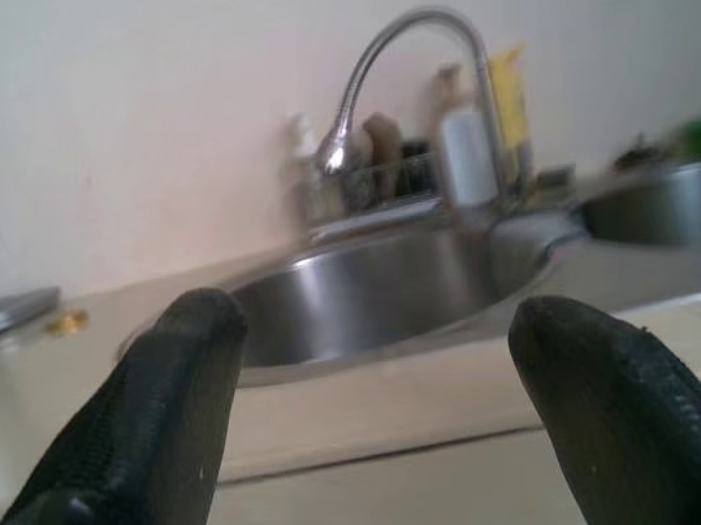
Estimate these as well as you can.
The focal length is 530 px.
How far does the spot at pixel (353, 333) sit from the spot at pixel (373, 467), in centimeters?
45.9 centimeters.
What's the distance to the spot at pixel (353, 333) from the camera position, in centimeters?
69.0 centimeters.
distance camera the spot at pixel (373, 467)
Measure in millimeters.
231 millimeters.
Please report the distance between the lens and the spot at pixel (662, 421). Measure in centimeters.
6.3 centimeters.
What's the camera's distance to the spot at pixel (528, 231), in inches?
21.2 inches.
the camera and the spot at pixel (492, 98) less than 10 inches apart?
No.
